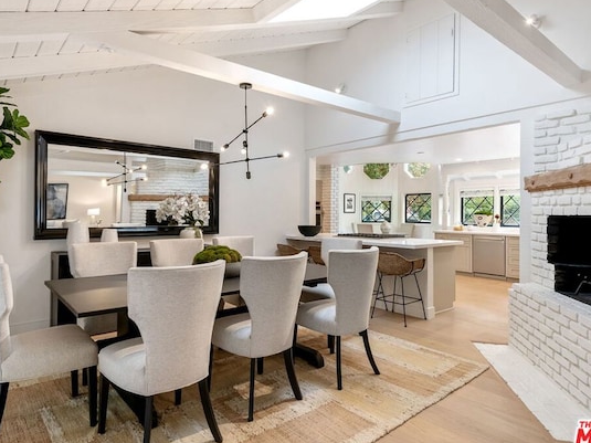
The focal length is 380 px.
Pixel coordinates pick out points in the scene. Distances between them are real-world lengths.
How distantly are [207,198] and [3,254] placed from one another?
226 centimetres

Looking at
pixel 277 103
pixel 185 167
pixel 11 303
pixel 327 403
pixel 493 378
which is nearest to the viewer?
pixel 11 303

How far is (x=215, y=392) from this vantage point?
2.56m

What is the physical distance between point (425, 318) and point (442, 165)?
17.1 feet

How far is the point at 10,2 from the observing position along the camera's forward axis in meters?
1.99

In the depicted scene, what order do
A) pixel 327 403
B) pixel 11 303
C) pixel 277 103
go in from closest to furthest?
pixel 11 303 < pixel 327 403 < pixel 277 103

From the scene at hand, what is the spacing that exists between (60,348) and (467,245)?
24.0 feet

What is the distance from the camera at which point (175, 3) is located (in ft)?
8.79

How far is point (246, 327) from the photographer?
2.39m

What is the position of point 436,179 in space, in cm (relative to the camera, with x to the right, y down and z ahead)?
(318, -95, 885)

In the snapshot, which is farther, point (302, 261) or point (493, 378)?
point (493, 378)

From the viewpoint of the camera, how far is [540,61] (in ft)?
9.93

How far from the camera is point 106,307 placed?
1.97 metres

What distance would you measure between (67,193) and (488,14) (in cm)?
395

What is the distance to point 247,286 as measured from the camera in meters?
2.19

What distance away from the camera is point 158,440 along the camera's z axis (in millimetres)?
1991

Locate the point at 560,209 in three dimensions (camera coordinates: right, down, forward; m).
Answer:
(2.11, -0.10, 3.19)

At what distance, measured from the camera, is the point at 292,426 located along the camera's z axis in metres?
2.17

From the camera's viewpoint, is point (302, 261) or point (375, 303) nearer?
point (302, 261)

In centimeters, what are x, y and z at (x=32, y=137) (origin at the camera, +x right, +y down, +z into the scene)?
(-261, -83, 366)

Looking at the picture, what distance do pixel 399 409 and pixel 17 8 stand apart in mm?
3249

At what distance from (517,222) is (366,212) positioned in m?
3.88

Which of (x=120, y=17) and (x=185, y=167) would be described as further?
(x=185, y=167)
